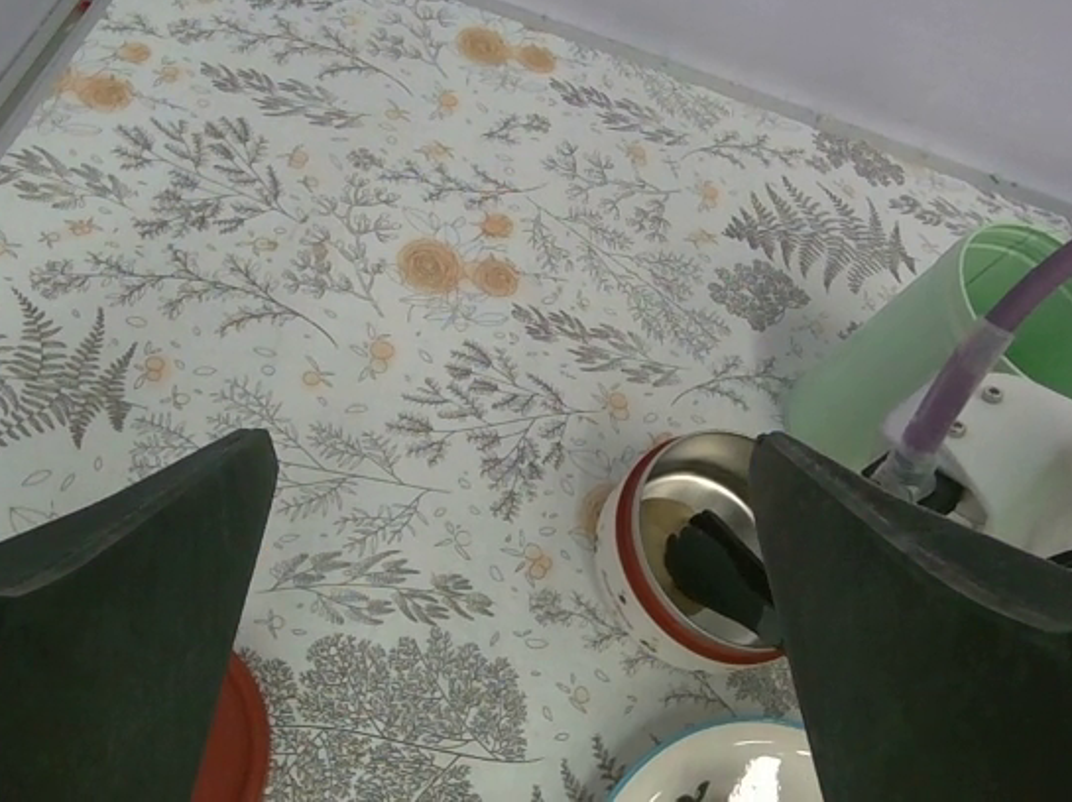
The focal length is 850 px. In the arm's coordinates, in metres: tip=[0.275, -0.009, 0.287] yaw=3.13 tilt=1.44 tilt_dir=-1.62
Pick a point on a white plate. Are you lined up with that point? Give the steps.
White plate: at (738, 761)
Spot straight below the gripper: (361, 699)
Gap right in the picture: about 0.179 m
Gap up in the picture: about -0.021 m
Picture right, in the arm's axes = (cos(yaw), sin(yaw)) = (cos(3.13), sin(3.13)) = (-1.000, 0.012)
Picture up, in the arm's axes = (-sin(yaw), cos(yaw)) = (-0.012, -1.000)
Move = gap right * picture right + gap up * picture up = 0.179 * (-1.000, 0.012) + (-0.021) * (-0.012, -1.000) = (-0.179, 0.023) m
Target = tip + move = (0.275, -0.009) + (-0.179, 0.023) = (0.096, 0.014) m
Length of the move = sqrt((-0.179)^2 + 0.023^2) = 0.180 m
Lined up (within 0.02 m)? 0.180 >= 0.02, so no
